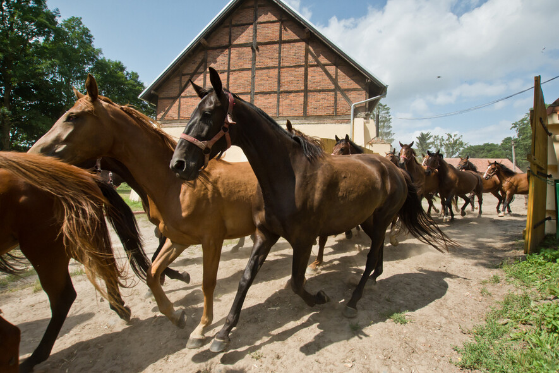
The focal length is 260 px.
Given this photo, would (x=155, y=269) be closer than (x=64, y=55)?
Yes

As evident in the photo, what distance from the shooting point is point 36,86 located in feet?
61.8

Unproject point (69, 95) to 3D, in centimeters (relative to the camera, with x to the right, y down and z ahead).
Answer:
(-1665, -723, 2072)

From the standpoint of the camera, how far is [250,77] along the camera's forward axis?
12.4 m

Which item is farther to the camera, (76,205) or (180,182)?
(180,182)

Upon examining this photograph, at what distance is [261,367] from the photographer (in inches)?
84.0

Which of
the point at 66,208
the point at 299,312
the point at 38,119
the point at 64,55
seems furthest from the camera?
the point at 64,55

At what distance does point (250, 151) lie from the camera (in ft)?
7.52

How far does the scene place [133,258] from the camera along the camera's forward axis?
9.62 ft

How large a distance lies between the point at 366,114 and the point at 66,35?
80.2ft

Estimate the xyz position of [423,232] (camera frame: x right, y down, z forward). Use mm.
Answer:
(2238, 721, 4066)

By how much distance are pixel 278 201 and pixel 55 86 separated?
25081mm

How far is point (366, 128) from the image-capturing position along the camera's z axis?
11.2 m

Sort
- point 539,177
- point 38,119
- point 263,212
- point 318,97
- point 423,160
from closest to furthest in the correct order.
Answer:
point 263,212
point 539,177
point 423,160
point 318,97
point 38,119

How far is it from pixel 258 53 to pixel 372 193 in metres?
11.6

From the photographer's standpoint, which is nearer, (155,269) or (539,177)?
(155,269)

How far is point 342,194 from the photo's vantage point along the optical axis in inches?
104

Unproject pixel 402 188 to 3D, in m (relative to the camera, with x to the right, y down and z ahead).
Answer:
(1.66, 0.02, 3.53)

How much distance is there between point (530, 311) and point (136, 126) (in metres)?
4.24

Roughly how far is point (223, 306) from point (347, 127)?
375 inches

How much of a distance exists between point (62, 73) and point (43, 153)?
2459 centimetres

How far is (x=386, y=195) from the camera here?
3291 mm

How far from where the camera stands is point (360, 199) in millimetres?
2785
